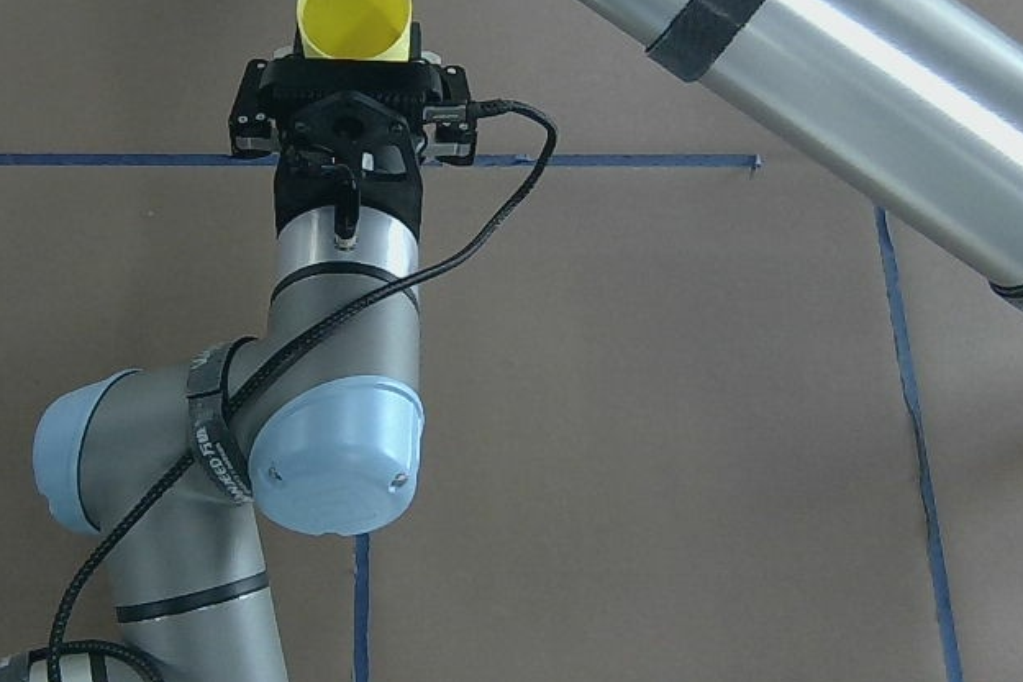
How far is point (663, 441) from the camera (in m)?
0.82
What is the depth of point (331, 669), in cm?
76.2
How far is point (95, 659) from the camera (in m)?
0.54
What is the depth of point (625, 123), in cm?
91.2
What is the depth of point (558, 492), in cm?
81.1
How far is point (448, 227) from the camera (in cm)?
87.9
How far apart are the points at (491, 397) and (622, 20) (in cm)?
43.2
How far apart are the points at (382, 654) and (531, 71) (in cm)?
46.9
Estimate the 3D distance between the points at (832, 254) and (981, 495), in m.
0.20
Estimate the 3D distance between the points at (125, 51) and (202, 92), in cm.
7.6
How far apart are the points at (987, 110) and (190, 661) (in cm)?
40.2
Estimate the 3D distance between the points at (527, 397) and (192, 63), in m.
0.38
